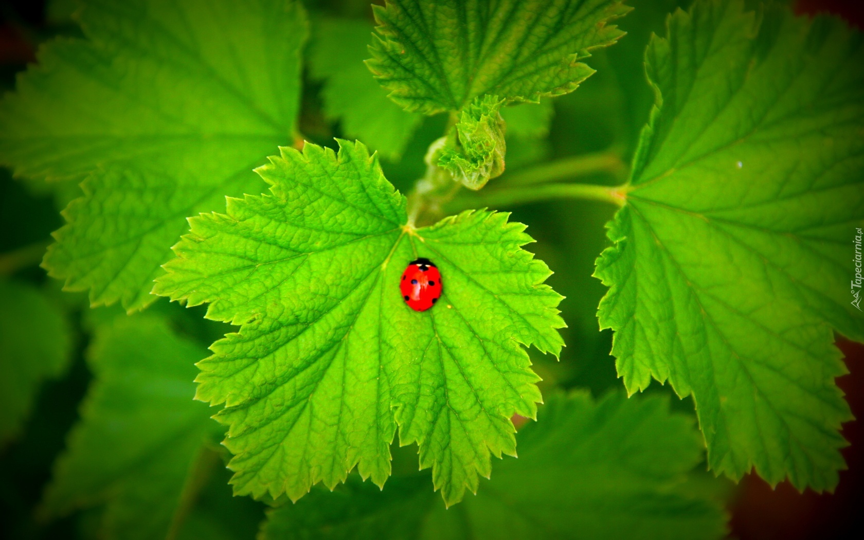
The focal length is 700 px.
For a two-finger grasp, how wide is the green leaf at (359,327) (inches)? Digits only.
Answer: 2.1
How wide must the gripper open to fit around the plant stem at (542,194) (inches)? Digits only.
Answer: 0.1
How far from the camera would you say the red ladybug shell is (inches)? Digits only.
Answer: 3.7
